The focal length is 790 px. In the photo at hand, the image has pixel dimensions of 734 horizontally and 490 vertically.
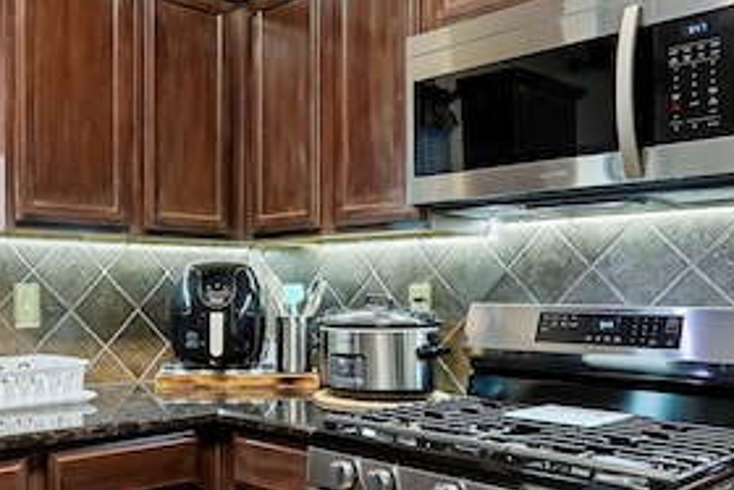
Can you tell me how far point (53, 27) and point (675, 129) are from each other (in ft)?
5.41

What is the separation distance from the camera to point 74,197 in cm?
225

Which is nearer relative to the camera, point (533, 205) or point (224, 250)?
point (533, 205)

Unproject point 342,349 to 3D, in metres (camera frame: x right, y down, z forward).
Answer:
(-0.08, 0.30, 2.21)

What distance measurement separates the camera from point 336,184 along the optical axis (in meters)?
2.41

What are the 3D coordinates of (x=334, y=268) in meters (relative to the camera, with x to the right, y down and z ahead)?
(-0.13, 0.09, 2.81)

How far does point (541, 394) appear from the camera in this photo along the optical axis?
2.14 m

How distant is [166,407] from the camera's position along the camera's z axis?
2.09 metres

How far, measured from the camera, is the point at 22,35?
2.14m

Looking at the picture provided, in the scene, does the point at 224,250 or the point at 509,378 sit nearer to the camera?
the point at 509,378

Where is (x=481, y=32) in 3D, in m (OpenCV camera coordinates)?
(0.27, -0.52, 2.00)

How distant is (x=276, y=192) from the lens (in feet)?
8.47

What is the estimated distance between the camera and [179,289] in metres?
2.53

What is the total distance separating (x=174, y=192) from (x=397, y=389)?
3.17ft

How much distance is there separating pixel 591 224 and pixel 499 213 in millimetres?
242

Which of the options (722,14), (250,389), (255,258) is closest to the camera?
(722,14)

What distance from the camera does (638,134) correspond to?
5.71ft

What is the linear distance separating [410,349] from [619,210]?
0.64 m

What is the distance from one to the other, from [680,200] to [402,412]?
80 centimetres

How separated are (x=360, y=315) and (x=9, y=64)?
1.20 metres

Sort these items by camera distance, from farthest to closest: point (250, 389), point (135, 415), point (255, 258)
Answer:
point (255, 258) → point (250, 389) → point (135, 415)

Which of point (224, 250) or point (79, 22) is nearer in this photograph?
point (79, 22)

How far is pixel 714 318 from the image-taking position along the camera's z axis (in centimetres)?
191
